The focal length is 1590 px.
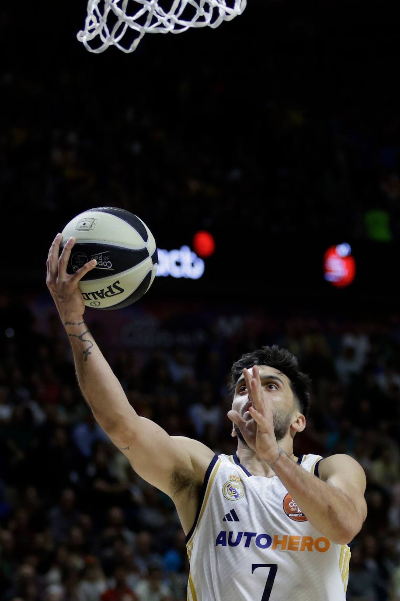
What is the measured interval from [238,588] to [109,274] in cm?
129

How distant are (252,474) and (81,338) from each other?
1.06 metres

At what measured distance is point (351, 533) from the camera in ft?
18.3

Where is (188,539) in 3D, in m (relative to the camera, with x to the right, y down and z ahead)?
(-0.05, 0.95, 6.36)

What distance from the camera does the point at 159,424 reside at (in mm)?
18719

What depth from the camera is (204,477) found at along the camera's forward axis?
6473 millimetres

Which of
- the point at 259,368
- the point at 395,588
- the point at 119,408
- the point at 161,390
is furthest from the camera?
the point at 161,390

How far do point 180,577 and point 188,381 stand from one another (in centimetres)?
532

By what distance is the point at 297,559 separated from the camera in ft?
19.6

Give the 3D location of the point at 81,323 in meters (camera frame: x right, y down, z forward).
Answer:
(-0.45, 0.09, 6.08)

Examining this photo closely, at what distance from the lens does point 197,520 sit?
6352 millimetres

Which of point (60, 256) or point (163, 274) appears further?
point (163, 274)

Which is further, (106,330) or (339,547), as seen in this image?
(106,330)

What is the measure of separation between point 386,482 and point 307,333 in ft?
15.7

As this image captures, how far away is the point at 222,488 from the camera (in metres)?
6.39

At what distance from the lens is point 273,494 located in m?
6.34

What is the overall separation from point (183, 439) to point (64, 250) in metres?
1.05

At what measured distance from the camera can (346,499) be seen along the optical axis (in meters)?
5.66

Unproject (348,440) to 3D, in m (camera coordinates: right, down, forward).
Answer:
(1.91, 1.80, 20.50)

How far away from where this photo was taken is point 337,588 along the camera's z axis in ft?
19.7

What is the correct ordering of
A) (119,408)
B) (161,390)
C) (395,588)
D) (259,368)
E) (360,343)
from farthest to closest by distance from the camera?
(360,343)
(161,390)
(395,588)
(259,368)
(119,408)

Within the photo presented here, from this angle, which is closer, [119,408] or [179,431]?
[119,408]

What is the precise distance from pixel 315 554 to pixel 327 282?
1589cm
